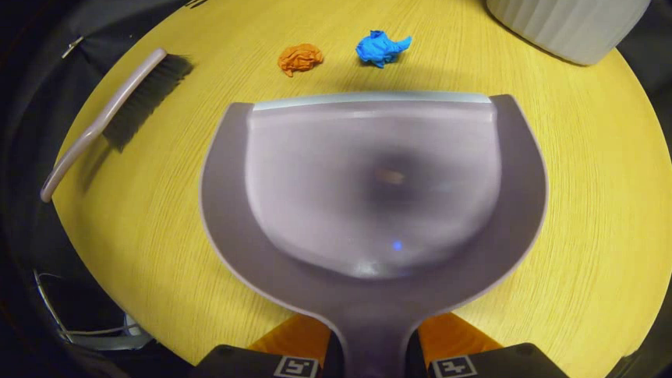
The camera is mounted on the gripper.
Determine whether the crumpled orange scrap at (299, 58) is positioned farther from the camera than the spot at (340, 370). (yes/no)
yes
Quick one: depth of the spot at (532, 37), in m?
0.162 metres
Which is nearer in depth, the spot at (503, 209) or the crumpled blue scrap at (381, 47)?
the spot at (503, 209)
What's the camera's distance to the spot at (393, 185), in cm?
15.3 centimetres
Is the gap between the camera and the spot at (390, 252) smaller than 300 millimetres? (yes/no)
yes
